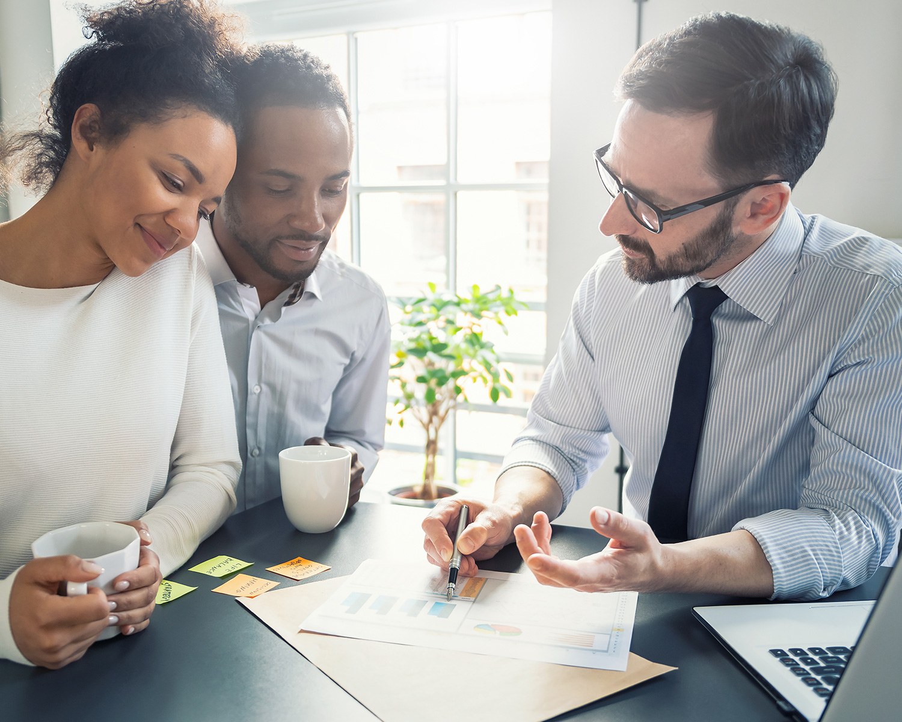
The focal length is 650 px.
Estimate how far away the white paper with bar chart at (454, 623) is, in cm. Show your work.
Opposite edges: (331, 593), (632, 629)
Actual size ≈ 35.9 cm
Apparent size = √((632 − 331)² + (629 − 593)²) = 303 px
Depth = focal length × actual size / apparent size = 650 × 35.9 / 303 = 77.0 cm
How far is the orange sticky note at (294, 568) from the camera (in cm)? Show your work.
Opposite edges: (266, 568), (330, 568)
Actual size ≈ 8.9 cm
Apparent size = 330 − 266 = 64 px
Depth = focal length × actual size / apparent size = 650 × 8.9 / 64 = 90.4 cm
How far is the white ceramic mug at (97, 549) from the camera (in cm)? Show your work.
Opposite edges: (33, 554), (139, 554)
Actual size ≈ 11.8 cm
Apparent size = 139 − 33 = 106 px
Depth = focal length × actual size / apparent size = 650 × 11.8 / 106 = 72.4 cm
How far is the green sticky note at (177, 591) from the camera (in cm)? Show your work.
Opposite edges: (158, 588), (196, 588)
Actual size ≈ 4.9 cm
Apparent size = 196 − 158 = 38 px
Depth = focal length × actual size / apparent size = 650 × 4.9 / 38 = 83.8 cm
